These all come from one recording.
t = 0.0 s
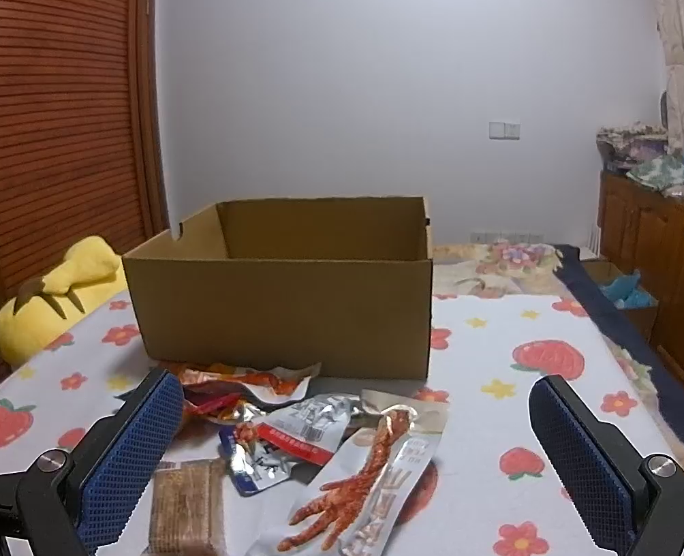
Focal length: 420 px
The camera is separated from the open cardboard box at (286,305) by 0.4 m.
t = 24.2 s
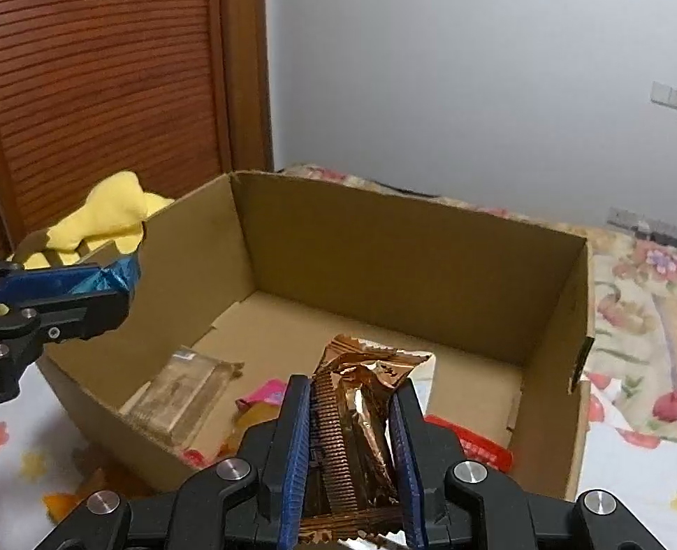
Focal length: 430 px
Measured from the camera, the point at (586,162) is 1.6 m away.
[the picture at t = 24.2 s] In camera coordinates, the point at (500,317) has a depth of 0.3 m.
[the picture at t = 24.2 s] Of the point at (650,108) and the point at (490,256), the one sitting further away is the point at (650,108).
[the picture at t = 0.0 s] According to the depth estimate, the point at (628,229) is 1.7 m from the camera.
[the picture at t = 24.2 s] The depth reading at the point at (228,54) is 1.1 m.
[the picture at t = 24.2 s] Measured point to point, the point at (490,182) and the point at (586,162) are 0.5 m apart.
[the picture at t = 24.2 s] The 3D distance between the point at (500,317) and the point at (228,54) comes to 1.1 m.
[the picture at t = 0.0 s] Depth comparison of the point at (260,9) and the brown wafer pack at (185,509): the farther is the point at (260,9).
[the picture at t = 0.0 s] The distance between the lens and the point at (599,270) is 1.8 m.
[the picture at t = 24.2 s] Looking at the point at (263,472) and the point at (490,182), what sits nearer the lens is the point at (263,472).
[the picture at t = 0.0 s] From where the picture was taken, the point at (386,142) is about 2.1 m away.
